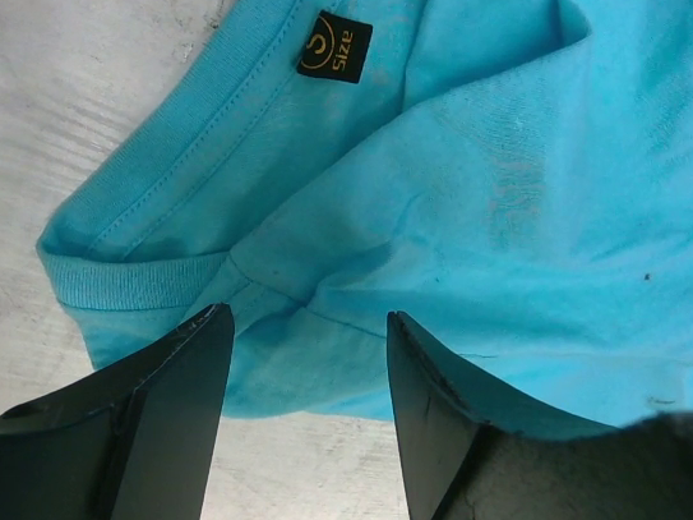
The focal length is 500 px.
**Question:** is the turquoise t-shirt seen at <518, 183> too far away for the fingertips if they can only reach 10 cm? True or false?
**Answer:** false

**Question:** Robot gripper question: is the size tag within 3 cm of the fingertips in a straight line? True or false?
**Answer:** false

